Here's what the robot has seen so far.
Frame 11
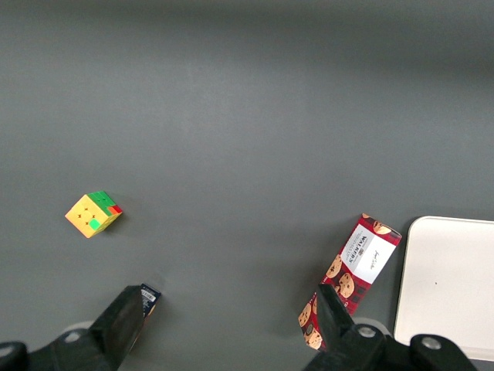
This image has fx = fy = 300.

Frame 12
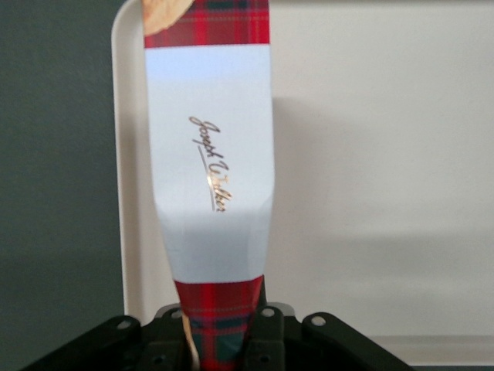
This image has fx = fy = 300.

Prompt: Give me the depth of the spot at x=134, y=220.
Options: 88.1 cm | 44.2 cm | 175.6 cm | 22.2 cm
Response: 22.2 cm

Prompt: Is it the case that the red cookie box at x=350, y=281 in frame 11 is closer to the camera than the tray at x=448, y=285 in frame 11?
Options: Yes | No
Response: Yes

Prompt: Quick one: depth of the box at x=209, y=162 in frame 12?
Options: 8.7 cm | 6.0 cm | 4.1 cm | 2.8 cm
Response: 8.7 cm

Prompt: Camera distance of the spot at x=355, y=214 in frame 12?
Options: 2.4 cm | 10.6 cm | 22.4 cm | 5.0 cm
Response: 22.4 cm

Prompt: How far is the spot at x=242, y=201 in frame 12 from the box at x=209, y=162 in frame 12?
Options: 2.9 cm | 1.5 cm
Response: 1.5 cm

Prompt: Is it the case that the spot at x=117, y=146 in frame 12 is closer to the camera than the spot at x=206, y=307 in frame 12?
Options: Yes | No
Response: No

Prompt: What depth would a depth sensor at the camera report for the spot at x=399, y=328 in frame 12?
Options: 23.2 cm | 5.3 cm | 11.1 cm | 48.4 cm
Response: 23.2 cm

